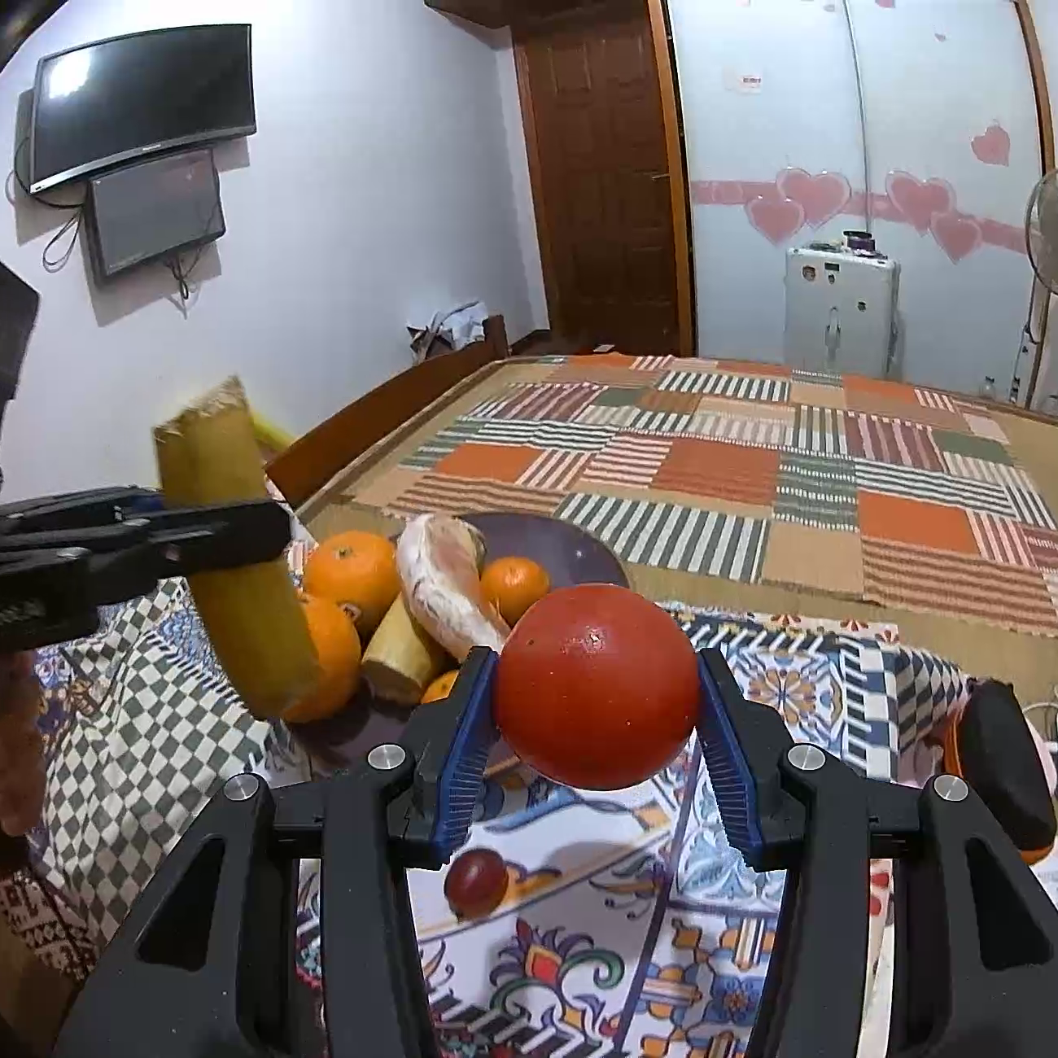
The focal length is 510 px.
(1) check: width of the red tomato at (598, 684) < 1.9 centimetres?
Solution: no
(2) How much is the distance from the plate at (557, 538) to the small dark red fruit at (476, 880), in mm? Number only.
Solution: 197
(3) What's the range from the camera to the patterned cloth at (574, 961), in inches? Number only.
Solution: 5.1
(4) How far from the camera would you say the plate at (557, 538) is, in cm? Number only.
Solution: 30.0
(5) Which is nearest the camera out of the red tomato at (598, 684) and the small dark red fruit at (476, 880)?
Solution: red tomato
